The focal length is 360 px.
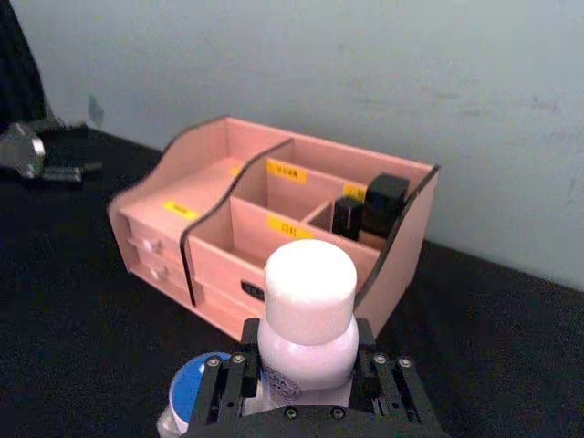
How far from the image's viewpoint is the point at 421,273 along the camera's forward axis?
1.354ft

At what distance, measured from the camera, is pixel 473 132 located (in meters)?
0.392

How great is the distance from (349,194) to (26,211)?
0.489m

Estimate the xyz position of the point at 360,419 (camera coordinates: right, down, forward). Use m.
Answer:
(0.020, 0.056, 0.100)

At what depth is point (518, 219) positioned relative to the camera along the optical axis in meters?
0.406

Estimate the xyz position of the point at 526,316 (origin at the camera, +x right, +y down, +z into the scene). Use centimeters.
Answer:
(23.8, 9.8, 35.8)

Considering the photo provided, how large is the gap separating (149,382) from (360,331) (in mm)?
231

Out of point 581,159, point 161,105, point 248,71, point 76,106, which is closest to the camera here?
point 581,159

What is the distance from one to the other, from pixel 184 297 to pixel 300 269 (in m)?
0.284

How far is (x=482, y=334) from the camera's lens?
1.115 feet

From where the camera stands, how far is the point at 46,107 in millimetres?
933

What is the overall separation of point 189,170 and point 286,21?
0.743 feet

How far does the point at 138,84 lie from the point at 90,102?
8.08 inches

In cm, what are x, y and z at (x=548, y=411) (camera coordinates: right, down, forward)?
(20.3, 15.0, 27.9)

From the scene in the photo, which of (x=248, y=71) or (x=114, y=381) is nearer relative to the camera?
(x=114, y=381)

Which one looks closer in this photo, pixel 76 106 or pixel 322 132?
pixel 322 132

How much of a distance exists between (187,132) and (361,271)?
0.264m

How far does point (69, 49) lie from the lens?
0.757m

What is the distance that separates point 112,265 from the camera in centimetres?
42.8

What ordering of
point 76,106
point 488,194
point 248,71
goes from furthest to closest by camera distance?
point 76,106 > point 248,71 > point 488,194

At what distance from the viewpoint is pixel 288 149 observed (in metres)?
0.411

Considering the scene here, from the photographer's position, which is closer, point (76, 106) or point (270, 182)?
point (270, 182)

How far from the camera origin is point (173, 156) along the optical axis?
416 millimetres
